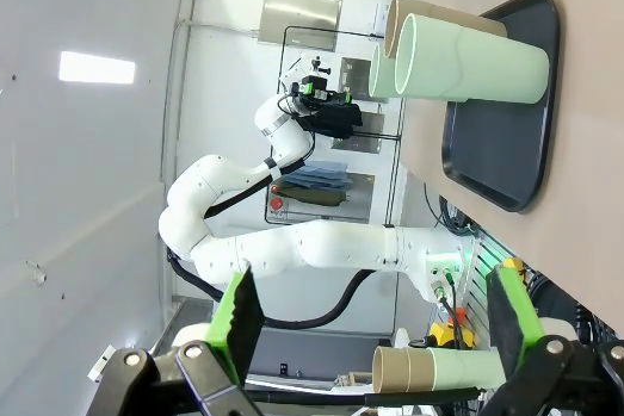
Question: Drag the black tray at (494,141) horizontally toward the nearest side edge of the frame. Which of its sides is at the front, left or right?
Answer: right

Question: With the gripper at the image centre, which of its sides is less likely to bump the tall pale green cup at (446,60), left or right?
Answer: left

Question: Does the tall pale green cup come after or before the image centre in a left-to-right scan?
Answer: after

